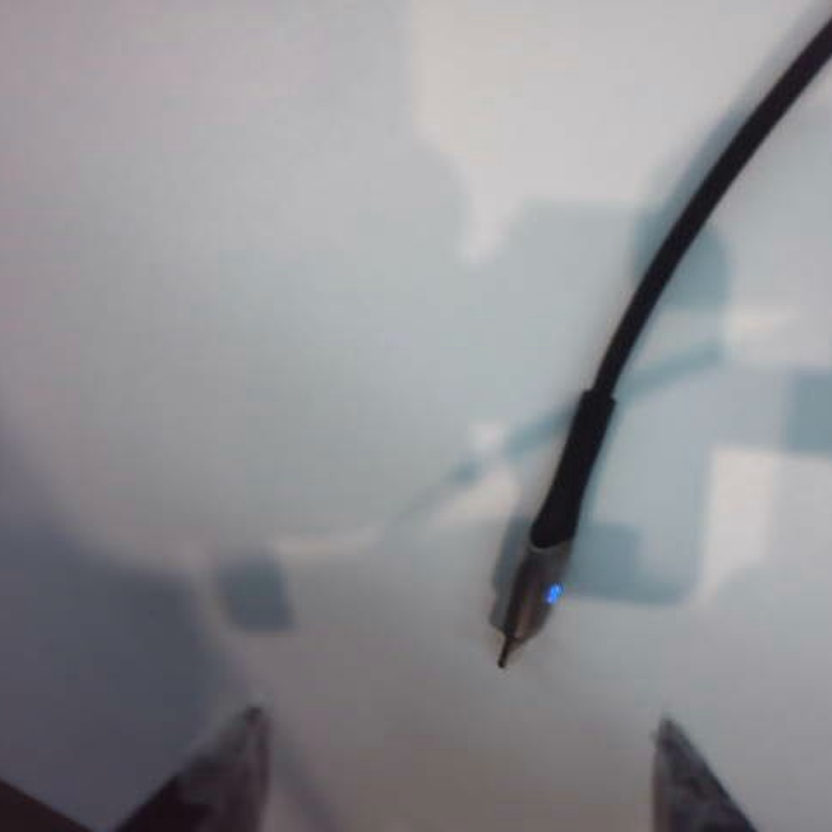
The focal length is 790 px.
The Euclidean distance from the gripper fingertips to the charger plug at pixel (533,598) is 1.7 inches.
